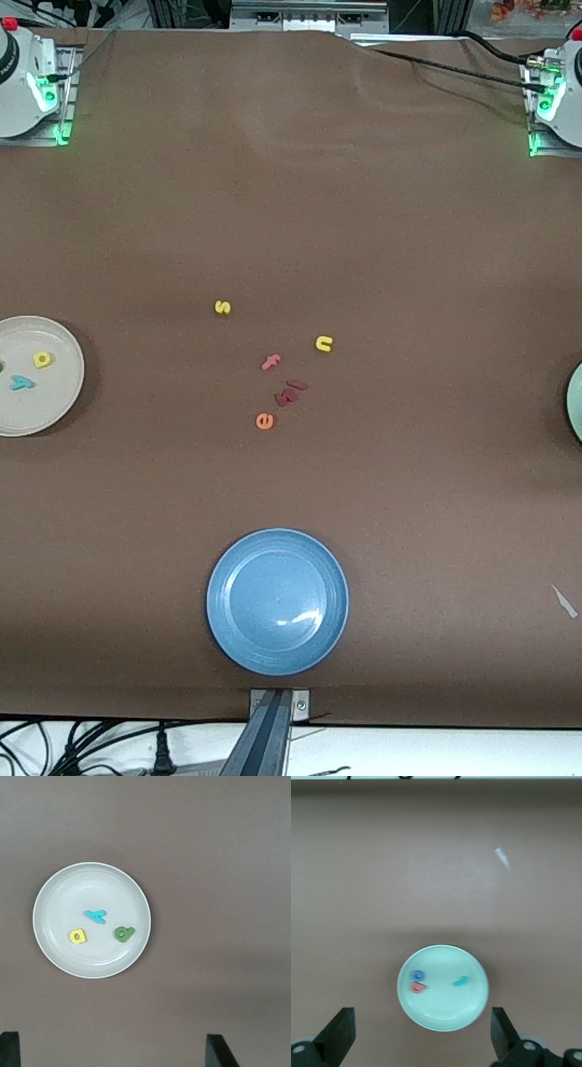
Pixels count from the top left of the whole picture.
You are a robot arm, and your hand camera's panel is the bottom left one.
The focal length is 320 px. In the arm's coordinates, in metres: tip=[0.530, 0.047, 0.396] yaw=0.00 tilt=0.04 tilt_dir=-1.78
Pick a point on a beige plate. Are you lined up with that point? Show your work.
Beige plate: pixel (54, 942)
Going straight down, the gripper lands at: (129, 924)
Gap right in the image: about -0.133 m
Gap up in the image: about -0.031 m
Image right, in the arm's axes = (cos(yaw), sin(yaw)) = (cos(0.00), sin(0.00)) = (1.000, 0.000)
Image up, in the arm's axes = (-sin(yaw), cos(yaw)) = (0.000, 1.000)
Move = gap right * image right + gap up * image up = -0.133 * (1.000, 0.000) + (-0.031) * (0.000, 1.000) = (-0.133, -0.031) m
Target = tip + move = (0.530, 0.047) + (-0.133, -0.031) = (0.397, 0.016) m
Length of the move = sqrt((-0.133)^2 + (-0.031)^2) = 0.137 m
Lined up (within 0.02 m)? 0.137 >= 0.02, so no
